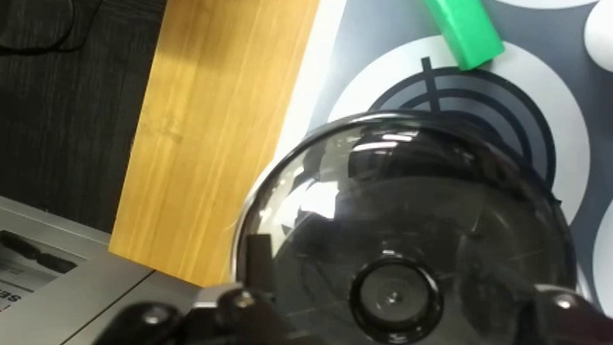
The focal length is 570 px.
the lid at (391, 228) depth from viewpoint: 18.4 cm
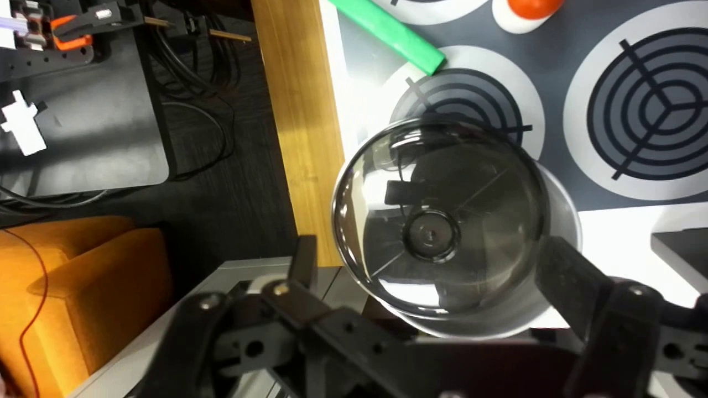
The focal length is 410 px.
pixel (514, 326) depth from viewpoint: 24.4 cm
